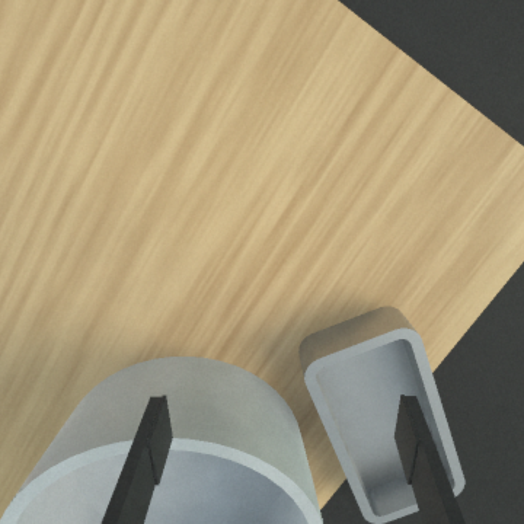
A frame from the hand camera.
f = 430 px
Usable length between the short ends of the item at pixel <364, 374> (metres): 0.09
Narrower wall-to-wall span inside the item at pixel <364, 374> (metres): 0.04
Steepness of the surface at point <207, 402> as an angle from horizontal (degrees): 87
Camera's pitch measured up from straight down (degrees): 19
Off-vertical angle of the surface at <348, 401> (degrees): 90
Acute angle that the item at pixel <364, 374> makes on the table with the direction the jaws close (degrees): 69
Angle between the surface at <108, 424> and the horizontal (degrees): 87
